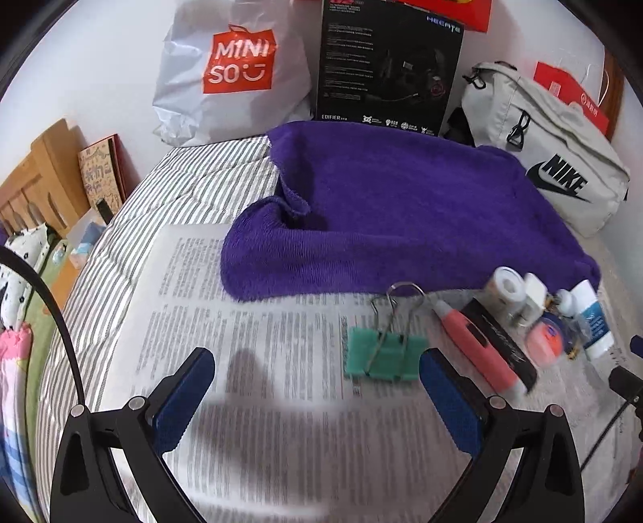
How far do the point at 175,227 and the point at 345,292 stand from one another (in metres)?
0.149

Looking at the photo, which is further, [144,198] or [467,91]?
[467,91]

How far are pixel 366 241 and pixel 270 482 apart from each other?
0.136 meters

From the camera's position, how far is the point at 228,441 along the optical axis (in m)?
0.098

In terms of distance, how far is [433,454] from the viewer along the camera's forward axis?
3.72 inches

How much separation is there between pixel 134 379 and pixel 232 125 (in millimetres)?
313

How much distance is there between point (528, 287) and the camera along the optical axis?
0.438ft

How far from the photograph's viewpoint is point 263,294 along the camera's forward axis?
147mm

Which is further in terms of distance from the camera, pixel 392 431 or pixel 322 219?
pixel 322 219

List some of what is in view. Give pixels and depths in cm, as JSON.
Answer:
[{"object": "newspaper", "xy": [257, 362], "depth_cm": 12.7}]

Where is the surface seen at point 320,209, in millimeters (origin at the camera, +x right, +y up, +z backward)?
(2, 57, -197)

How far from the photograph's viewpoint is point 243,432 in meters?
0.102

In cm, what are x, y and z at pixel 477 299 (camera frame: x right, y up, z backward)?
(11.7, -1.4, -15.4)

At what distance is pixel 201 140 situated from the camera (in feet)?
0.937

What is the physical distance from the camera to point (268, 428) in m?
0.105

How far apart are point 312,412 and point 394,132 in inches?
11.84

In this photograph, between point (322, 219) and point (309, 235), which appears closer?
point (309, 235)

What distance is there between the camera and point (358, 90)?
286 mm
